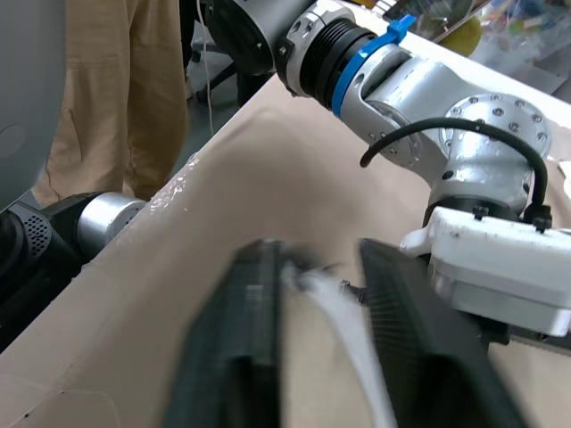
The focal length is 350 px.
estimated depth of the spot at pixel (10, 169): 18.5 centimeters
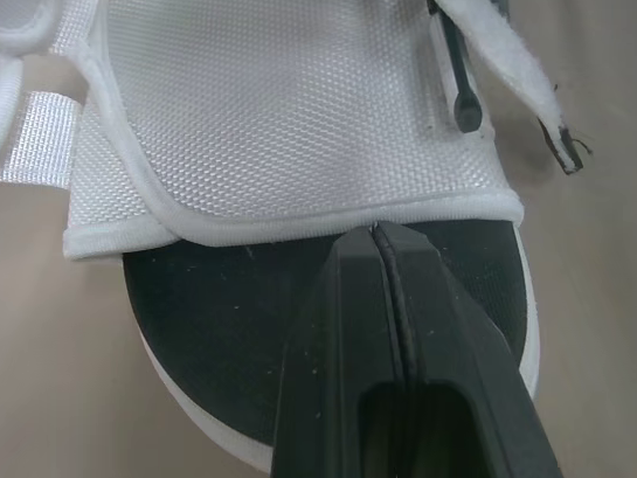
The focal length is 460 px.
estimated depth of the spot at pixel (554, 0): 15.9 centimeters
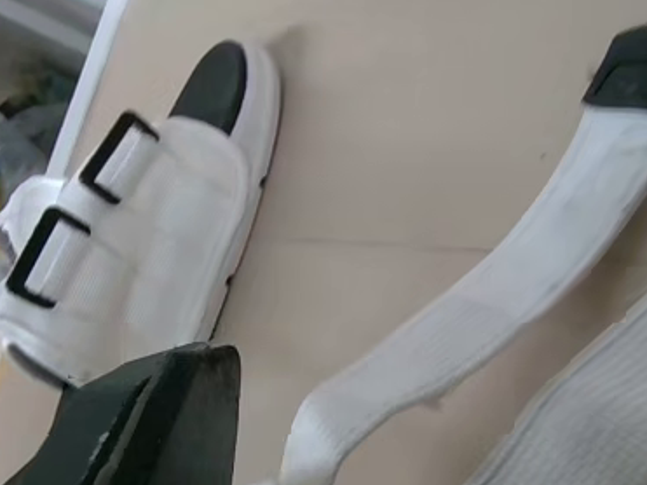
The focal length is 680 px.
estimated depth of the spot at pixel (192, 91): 33.1 centimeters
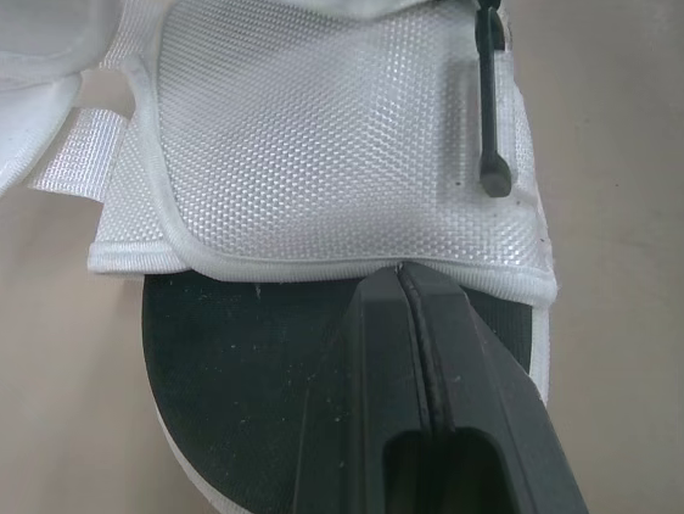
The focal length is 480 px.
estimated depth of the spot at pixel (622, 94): 13.6 centimeters
